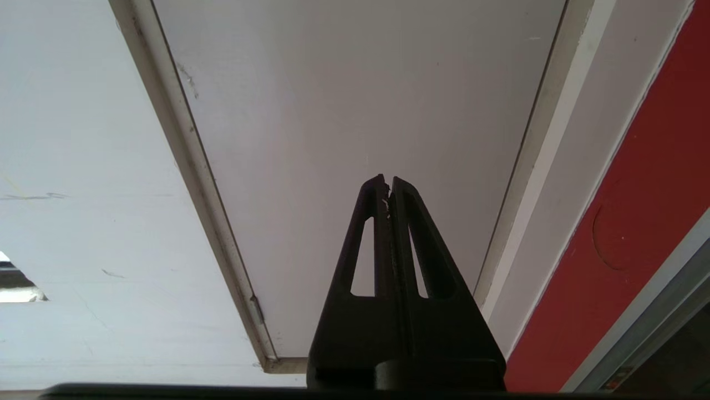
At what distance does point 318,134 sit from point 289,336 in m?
0.62

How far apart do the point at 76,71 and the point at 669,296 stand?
32.29 inches

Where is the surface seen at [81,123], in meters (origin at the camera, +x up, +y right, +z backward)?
(0.114, -0.393, -0.515)

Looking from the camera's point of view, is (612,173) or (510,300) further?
(510,300)

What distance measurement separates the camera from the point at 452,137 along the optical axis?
1.855 feet

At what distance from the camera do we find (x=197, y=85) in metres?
0.51

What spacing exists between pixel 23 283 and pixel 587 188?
3.677 feet

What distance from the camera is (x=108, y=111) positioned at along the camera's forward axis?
1.655 ft

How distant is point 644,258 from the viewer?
1.596 feet

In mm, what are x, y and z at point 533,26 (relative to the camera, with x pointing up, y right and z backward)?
(224, 225, -460)

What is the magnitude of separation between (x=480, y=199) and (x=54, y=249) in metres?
0.81

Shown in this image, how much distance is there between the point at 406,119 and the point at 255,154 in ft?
0.80

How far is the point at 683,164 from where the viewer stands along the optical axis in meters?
0.43

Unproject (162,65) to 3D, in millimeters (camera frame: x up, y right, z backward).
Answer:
(186, -263, -490)

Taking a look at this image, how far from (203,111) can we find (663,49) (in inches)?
23.98

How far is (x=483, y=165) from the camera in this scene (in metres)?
0.60

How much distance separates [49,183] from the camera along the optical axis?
1.932 ft

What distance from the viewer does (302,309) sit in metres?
0.87

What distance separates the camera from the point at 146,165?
0.56m

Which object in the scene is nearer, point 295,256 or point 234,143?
point 234,143

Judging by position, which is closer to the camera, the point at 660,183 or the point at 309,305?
the point at 660,183

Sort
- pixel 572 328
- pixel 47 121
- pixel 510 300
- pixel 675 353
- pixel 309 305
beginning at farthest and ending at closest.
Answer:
pixel 309 305, pixel 510 300, pixel 572 328, pixel 675 353, pixel 47 121

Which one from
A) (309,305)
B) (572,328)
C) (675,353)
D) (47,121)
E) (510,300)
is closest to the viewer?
(47,121)
